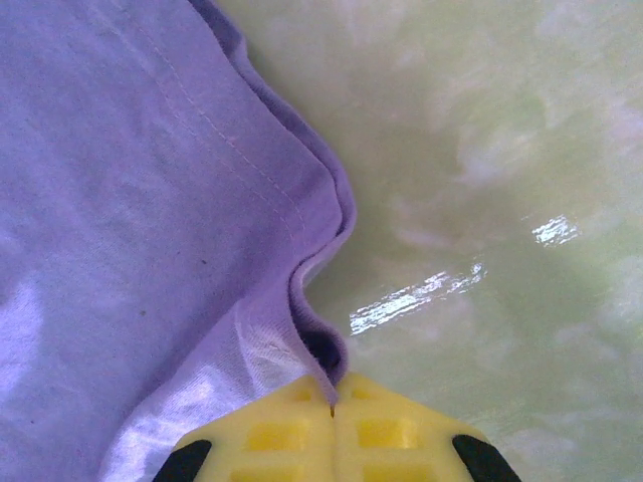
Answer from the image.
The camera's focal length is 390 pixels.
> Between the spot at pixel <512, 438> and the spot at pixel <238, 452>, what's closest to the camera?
the spot at pixel <238, 452>
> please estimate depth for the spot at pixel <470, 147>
approx. 10.7 centimeters
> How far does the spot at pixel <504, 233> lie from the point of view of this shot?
approx. 11.3 centimeters
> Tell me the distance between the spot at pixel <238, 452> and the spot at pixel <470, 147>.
approx. 9.2 centimeters
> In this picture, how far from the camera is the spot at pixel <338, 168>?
approx. 11.3 centimeters
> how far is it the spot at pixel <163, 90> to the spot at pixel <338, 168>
approx. 5.6 centimeters
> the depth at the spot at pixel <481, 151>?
approx. 10.7 centimeters
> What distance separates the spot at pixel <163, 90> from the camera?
approx. 11.4 centimeters
